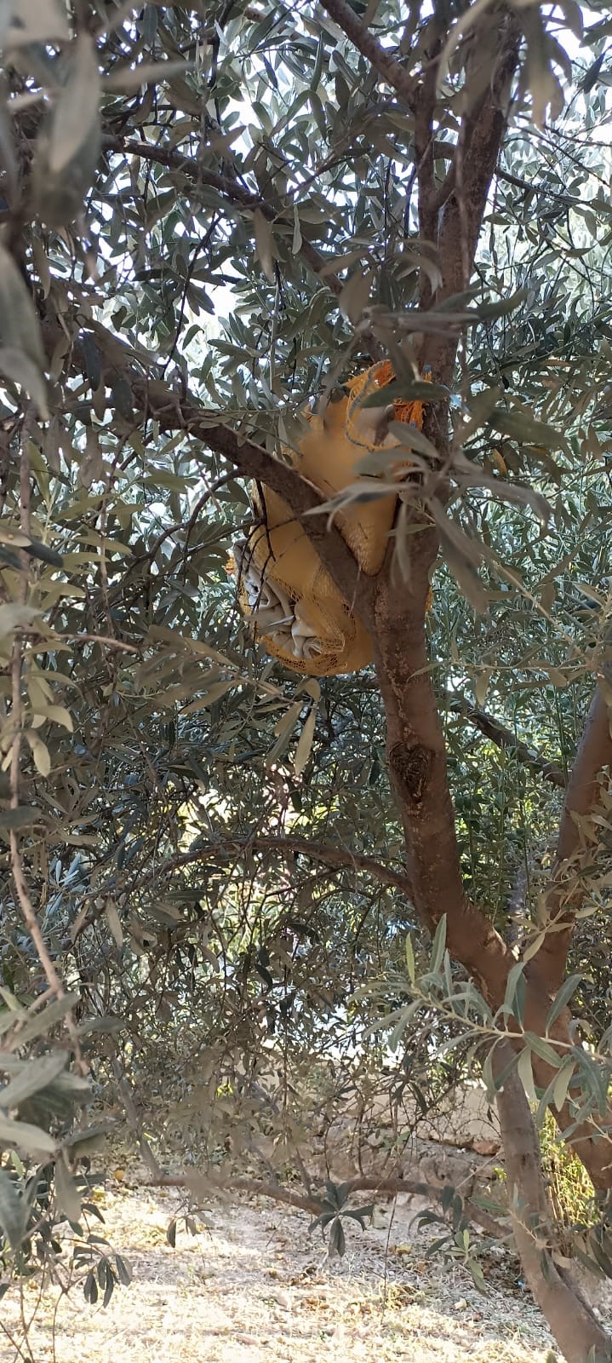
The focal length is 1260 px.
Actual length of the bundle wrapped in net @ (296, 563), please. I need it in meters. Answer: 0.425 meters.
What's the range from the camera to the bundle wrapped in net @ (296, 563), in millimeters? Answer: 1722 millimeters.
